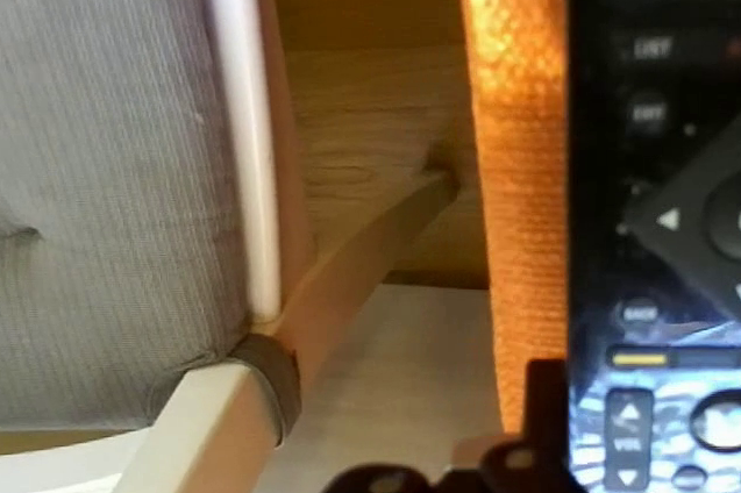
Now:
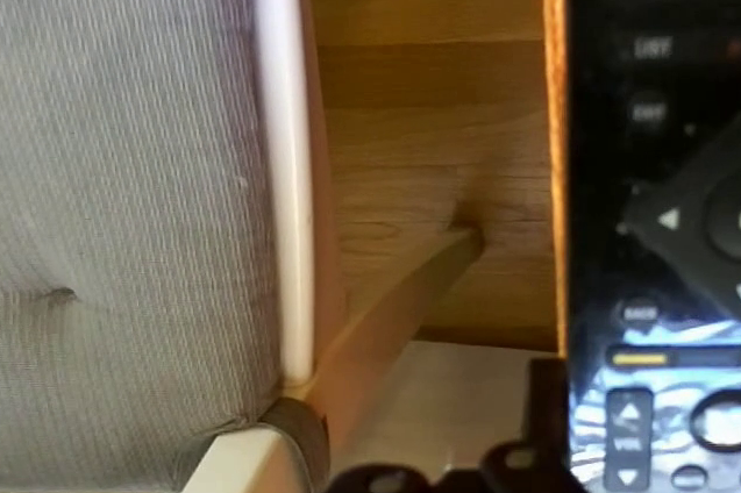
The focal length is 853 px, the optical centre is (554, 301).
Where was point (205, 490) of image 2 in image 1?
[176, 424]
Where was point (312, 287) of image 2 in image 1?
[276, 225]
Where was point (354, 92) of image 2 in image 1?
[322, 34]
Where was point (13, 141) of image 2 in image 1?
out of view
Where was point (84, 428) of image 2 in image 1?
[56, 366]
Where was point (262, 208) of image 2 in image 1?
[220, 145]
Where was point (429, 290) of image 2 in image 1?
[401, 231]
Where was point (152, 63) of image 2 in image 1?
out of view
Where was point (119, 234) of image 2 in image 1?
[79, 173]
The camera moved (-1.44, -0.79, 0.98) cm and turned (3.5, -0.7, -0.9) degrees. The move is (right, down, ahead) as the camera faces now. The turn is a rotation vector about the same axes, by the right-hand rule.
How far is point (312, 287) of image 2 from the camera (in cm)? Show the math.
In image 1: (276, 225)
Lens distortion: small
Without the rotation = (276, 225) rotated by (-3.5, 0.7, 0.9) degrees = (289, 273)
Shift in x = 289 - 312 = -23 px
Pixels from centre = 289 - 554 = -265 px
Depth = (focal length · move right - pixels from centre · move ahead) / shift = (853 · (-1.44) - (-265) · 0.98) / (-23) = (-1228.32 - (-259.7)) / (-23) = -968.62 / (-23) = 42.1 cm
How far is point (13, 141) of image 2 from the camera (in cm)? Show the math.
In image 1: out of view, so can't triangulate
Estimated depth ≈ 36.6 cm
